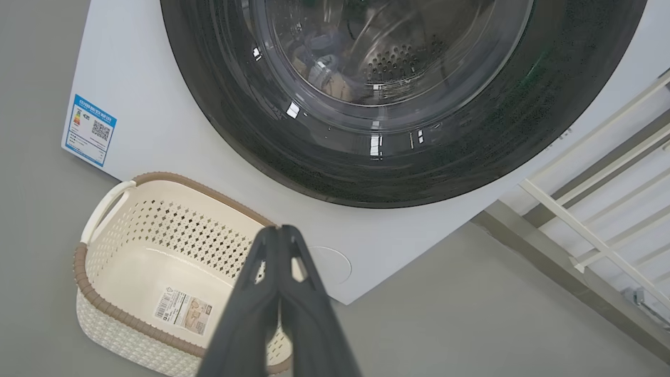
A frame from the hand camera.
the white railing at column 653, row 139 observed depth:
132.5 cm
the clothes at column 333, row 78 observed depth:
44.8 cm
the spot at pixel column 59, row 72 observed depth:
60.4 cm
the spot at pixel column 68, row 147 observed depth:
49.6 cm
